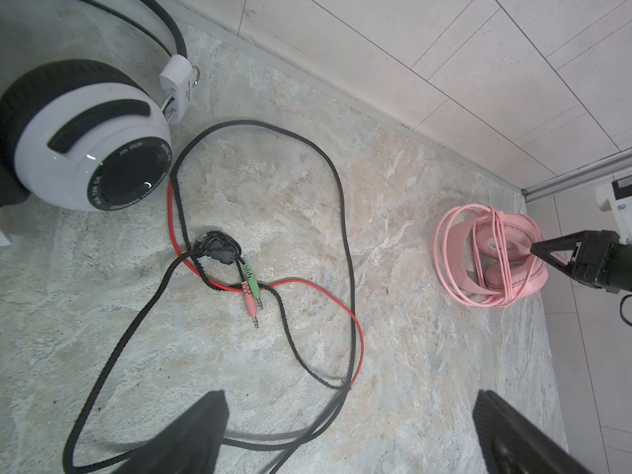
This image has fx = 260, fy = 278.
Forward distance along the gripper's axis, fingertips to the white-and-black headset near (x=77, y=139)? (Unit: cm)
11.3 centimeters.
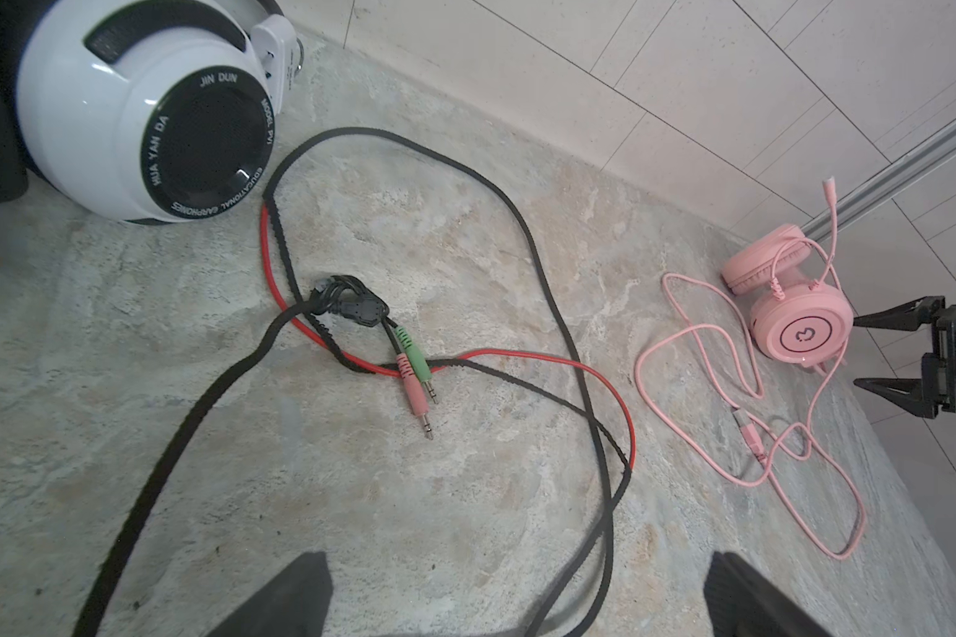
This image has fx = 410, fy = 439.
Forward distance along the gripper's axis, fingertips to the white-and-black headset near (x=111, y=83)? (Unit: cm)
10.5 centimeters.
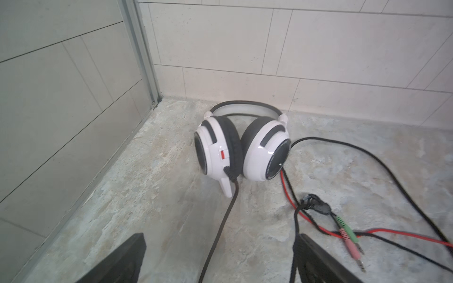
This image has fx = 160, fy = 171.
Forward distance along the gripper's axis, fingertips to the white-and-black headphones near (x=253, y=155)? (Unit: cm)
13.1 centimeters.
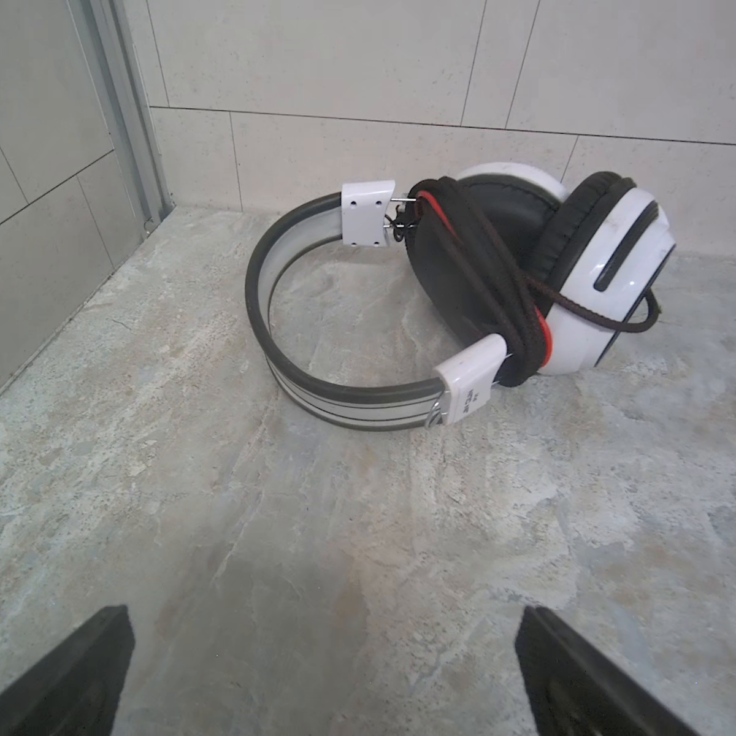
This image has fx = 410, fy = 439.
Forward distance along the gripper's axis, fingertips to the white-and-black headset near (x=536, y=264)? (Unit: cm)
14.9 centimeters.
